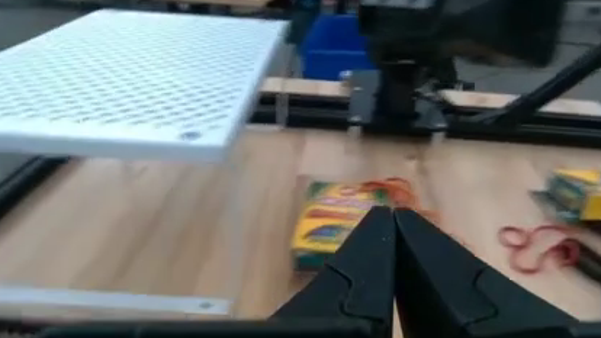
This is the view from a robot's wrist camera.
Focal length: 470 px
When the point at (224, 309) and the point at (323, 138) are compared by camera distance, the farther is the point at (323, 138).
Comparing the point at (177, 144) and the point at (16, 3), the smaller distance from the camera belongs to the point at (177, 144).
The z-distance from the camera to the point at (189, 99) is thirteen inches.
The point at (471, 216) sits eighteen inches from the camera.
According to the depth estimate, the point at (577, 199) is seventeen inches from the camera.
